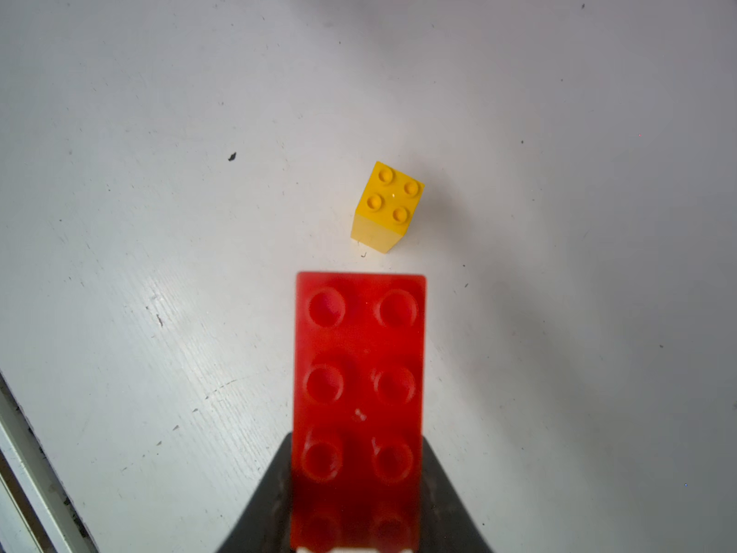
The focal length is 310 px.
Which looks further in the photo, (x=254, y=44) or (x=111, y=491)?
(x=254, y=44)

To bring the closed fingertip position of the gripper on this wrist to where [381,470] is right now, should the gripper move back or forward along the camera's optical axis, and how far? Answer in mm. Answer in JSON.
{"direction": "back", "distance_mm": 23}

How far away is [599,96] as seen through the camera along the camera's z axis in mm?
292

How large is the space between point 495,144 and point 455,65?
0.074 meters

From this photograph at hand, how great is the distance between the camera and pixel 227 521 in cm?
23.0

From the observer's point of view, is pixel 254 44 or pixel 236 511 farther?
pixel 254 44

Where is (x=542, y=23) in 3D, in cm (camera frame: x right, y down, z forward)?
(15.8, -21.5, 29.1)

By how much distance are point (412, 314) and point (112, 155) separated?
0.291 metres

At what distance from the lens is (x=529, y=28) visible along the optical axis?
0.947ft

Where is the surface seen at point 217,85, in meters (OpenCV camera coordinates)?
(-0.127, -0.149, 0.252)

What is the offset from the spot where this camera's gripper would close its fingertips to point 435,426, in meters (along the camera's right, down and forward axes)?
(0.059, 0.062, 0.159)

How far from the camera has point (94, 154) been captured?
237 millimetres

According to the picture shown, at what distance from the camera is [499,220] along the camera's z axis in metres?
0.272

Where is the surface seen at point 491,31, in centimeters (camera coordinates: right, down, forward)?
(11.0, -20.5, 28.4)

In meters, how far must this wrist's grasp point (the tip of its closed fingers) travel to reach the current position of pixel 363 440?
0.027

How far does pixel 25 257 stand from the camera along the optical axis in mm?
226

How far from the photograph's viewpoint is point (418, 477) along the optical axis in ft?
0.252

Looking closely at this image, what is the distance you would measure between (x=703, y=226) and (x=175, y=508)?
496mm

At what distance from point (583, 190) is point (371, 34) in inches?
8.87

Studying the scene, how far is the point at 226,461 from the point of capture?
233mm

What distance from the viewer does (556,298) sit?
0.899ft

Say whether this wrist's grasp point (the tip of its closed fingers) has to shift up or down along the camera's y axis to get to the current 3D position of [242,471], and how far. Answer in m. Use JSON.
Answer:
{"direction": "down", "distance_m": 0.090}

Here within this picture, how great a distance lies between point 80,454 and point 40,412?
1.69 inches

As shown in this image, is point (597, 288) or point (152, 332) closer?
point (152, 332)

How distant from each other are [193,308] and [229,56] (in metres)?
0.199
